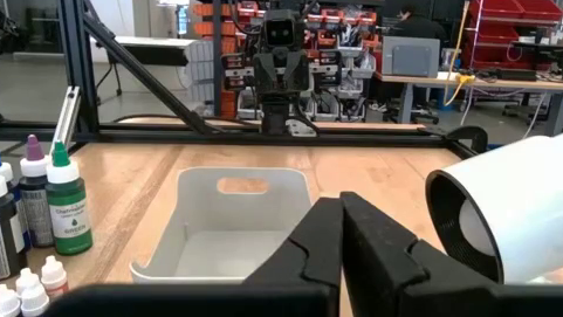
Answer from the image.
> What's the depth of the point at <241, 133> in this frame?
75.9 centimetres
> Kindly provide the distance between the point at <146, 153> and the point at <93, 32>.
23.4 centimetres
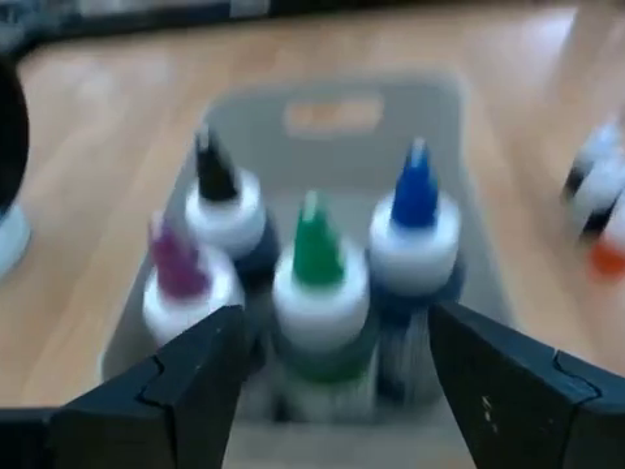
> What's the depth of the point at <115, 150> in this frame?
37.1 centimetres
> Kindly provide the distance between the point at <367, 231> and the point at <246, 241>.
13.5 centimetres
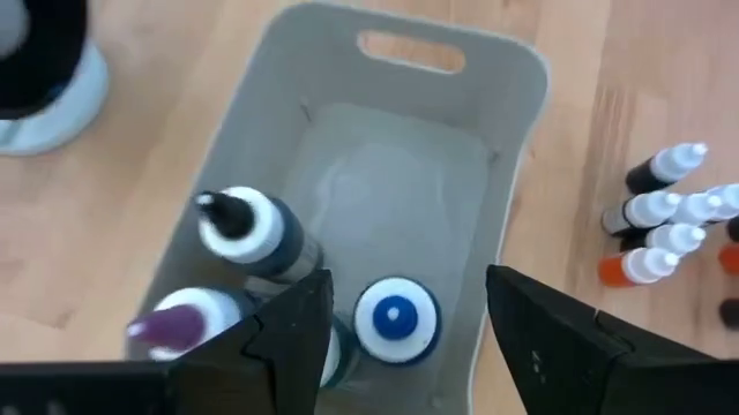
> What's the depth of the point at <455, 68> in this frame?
26.4 centimetres
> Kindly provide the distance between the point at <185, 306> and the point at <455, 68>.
22.9 centimetres
